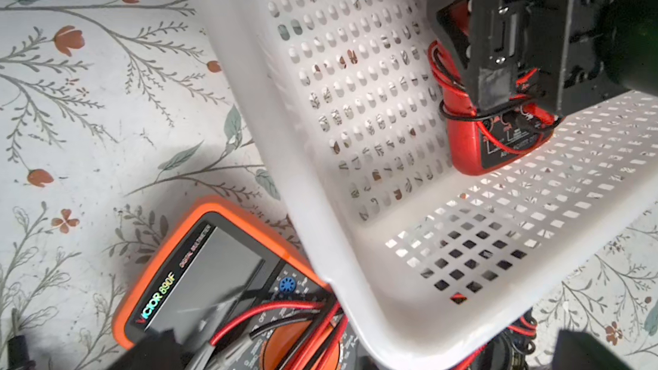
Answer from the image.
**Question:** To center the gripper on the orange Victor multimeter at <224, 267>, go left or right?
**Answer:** left

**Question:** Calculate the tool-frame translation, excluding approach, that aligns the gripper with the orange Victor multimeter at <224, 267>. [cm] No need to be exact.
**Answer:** 7 to the left, 7 down

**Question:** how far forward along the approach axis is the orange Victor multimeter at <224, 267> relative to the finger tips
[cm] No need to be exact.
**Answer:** 10

